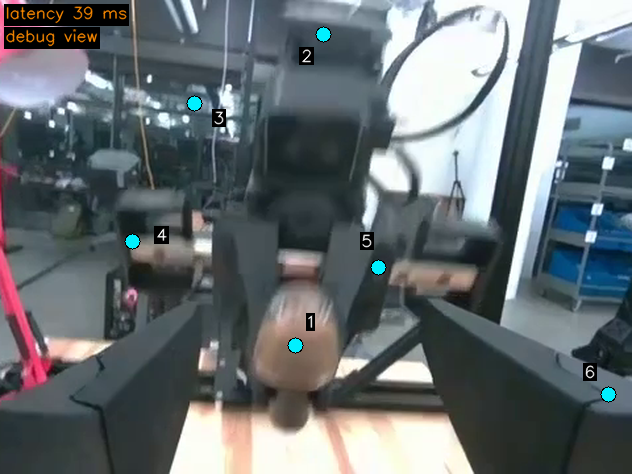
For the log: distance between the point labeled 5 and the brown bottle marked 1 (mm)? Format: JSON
{"result_mm": 72}

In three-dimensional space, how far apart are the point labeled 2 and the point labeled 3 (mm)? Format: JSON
{"result_mm": 4404}

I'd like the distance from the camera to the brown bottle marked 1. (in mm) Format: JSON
{"result_mm": 129}

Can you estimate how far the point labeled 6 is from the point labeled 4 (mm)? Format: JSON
{"result_mm": 192}

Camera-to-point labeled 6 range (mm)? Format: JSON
{"result_mm": 64}

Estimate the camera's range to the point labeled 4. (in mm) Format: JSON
{"result_mm": 202}

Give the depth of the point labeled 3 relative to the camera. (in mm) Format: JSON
{"result_mm": 4252}

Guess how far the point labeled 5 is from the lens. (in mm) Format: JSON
{"result_mm": 190}

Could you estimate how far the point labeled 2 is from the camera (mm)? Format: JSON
{"result_mm": 220}

